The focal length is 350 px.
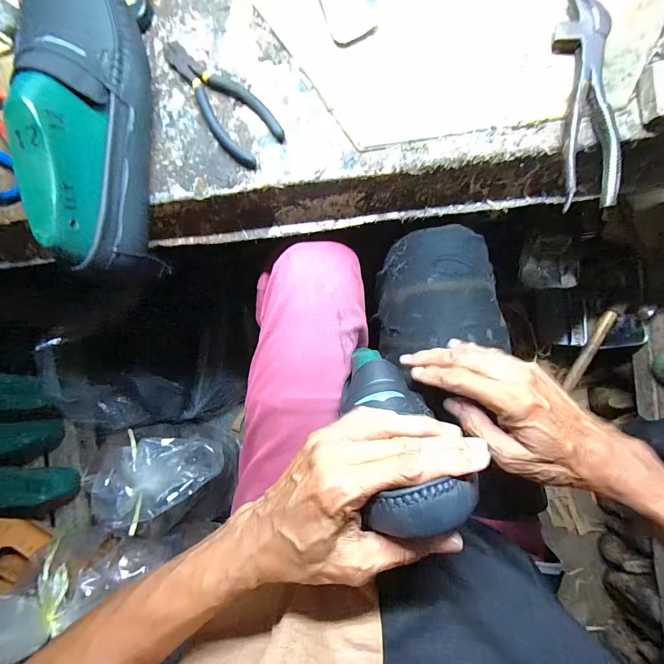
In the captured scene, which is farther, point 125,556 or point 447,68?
point 125,556

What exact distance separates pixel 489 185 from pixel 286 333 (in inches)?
10.81

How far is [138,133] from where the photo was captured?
33.6cm

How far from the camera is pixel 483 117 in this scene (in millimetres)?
330

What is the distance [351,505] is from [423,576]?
12.7cm

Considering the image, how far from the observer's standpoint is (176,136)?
1.183 ft

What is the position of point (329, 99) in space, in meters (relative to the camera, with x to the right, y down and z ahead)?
(-0.002, -0.232, 0.347)

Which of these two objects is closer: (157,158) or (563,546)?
(157,158)

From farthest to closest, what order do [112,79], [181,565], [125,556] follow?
1. [125,556]
2. [112,79]
3. [181,565]

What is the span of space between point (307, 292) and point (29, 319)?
23.67 inches

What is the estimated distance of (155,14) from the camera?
1.187 ft

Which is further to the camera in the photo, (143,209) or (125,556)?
(125,556)

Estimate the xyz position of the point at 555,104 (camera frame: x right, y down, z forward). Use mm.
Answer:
(209, -212, 326)

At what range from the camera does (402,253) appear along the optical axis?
408 mm

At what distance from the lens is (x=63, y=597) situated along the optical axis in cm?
56.6

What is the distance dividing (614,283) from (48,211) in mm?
816

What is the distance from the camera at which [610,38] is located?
0.324 metres

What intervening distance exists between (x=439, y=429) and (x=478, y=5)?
1.329 ft

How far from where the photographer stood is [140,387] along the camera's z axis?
771mm

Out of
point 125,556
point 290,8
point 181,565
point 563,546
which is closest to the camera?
point 181,565

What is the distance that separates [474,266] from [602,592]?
0.982 metres

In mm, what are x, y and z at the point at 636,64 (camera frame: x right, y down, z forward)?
(275, -242, 315)

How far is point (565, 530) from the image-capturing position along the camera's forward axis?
2.837ft
